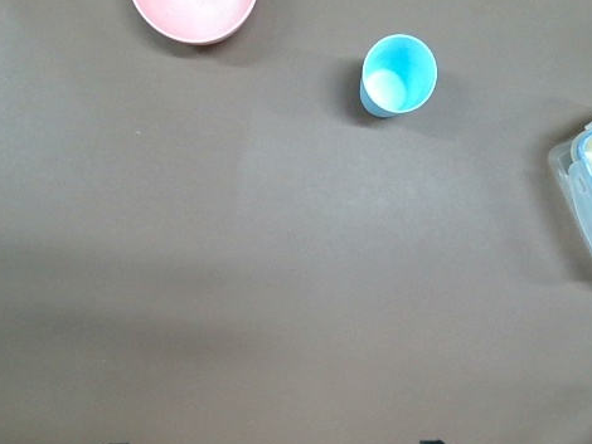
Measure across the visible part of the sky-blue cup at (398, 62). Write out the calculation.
Physical span ≈ 8.4 cm
Endpoints: (398, 34), (398, 115)
Apparent span = 115 - 34 = 81 px
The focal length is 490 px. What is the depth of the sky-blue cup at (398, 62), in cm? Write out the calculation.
Distance = focal length × physical span / apparent span = 490 × 8.4 / 81 = 50.8 cm
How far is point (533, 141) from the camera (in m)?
0.59
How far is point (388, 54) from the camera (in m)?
0.51
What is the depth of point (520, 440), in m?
0.64
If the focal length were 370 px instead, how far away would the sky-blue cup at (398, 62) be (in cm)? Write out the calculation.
Distance = focal length × physical span / apparent span = 370 × 8.4 / 81 = 38.4 cm
